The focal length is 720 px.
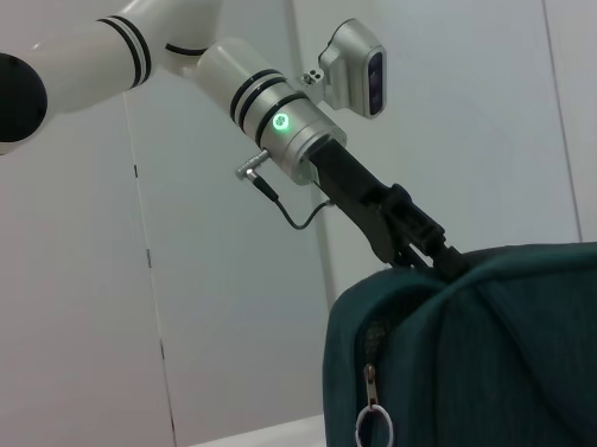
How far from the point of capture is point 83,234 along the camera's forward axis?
56.48 inches

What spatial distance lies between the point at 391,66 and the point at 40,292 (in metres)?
0.807

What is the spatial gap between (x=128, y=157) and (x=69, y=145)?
4.50 inches

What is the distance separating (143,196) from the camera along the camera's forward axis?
57.33 inches

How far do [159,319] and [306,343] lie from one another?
30.0 centimetres

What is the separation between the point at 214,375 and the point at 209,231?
288 millimetres

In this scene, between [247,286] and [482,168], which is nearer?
[482,168]

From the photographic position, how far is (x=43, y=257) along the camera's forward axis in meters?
1.423

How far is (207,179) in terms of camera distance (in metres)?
1.479

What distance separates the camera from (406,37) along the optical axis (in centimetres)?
103.6

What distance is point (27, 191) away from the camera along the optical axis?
4.680 ft

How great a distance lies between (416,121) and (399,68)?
0.292ft

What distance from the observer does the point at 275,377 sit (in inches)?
58.28

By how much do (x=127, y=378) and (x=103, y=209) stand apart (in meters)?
0.337

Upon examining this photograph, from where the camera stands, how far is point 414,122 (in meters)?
1.047

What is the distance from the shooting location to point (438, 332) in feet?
1.319

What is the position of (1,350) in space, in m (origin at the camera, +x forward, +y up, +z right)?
(1.408, -0.240, -0.561)

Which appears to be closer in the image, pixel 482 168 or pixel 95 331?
pixel 482 168

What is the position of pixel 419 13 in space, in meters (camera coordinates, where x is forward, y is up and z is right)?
(0.992, 0.293, 0.169)

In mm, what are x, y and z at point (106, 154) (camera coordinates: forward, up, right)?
(1453, 138, -383)

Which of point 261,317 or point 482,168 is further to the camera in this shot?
point 261,317
